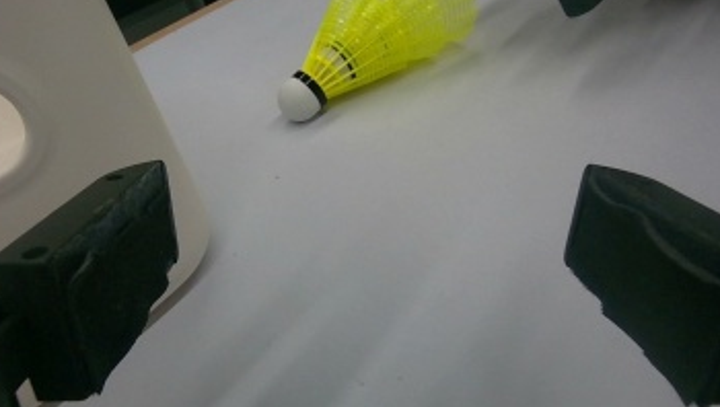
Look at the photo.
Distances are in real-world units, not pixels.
The segment joining pixel (367, 35) and pixel (23, 161) has a length of 20 cm.
The camera sees pixel (718, 107) at a depth of 22 cm.
The vector from pixel (710, 338) to pixel (463, 225) has a length of 13 cm.
The distance between the lens and pixel (367, 35) is 27 cm.
As far as I can tell, pixel (23, 161) is 12 cm from the camera.
The depth at pixel (463, 225) is 19 cm.
